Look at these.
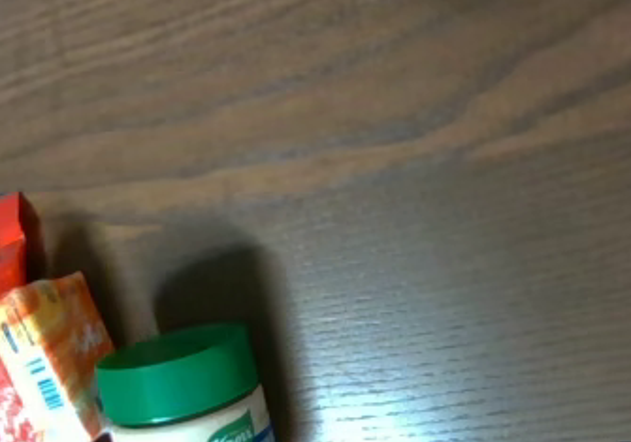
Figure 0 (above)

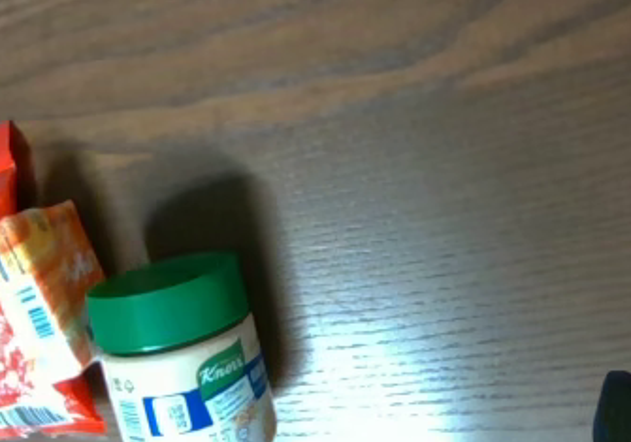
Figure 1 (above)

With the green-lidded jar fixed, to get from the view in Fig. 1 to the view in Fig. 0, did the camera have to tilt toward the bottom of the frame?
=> no
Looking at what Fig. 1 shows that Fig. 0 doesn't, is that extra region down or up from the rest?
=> down
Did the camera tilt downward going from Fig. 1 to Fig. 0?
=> no
